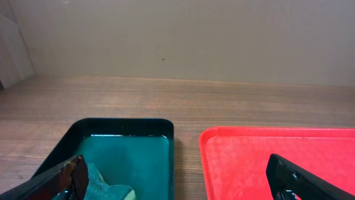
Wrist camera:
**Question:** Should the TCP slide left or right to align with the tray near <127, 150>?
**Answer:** Left.

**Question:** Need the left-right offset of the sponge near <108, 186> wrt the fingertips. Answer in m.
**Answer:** Left: 0.090 meters.

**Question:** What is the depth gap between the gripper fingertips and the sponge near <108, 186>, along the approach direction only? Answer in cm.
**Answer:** 9.0 centimeters.

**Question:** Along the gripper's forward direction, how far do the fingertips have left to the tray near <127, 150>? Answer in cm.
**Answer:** 18.0 centimeters.

